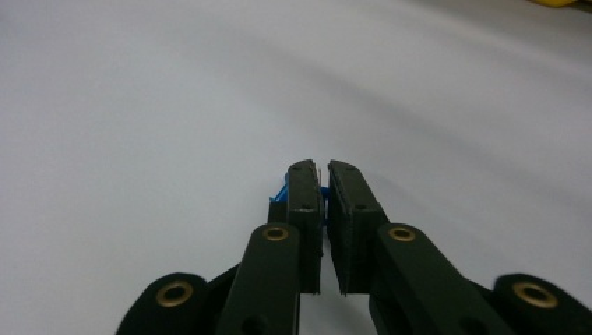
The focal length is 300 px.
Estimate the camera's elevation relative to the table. The camera is at 4 inches.
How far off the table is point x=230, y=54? Its height is 0 inches.
